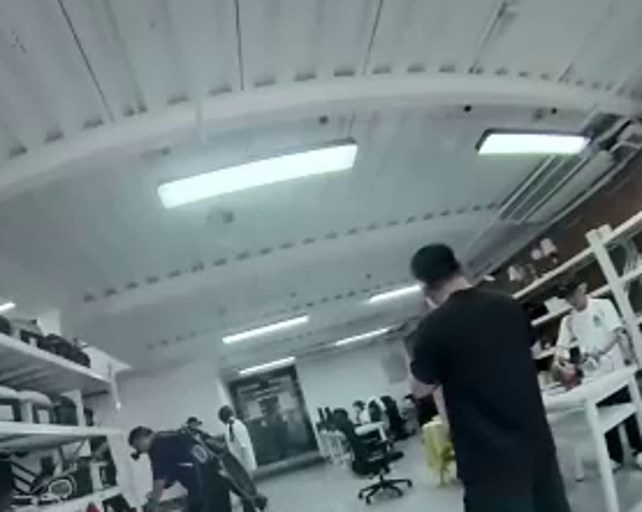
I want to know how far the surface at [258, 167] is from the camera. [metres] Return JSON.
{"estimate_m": 2.036}
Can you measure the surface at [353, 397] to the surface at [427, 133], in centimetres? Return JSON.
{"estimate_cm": 411.8}
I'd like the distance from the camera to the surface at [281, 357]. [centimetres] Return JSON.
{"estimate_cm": 513.1}
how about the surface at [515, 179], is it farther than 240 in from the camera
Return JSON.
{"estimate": false}
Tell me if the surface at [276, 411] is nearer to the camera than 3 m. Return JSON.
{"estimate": false}
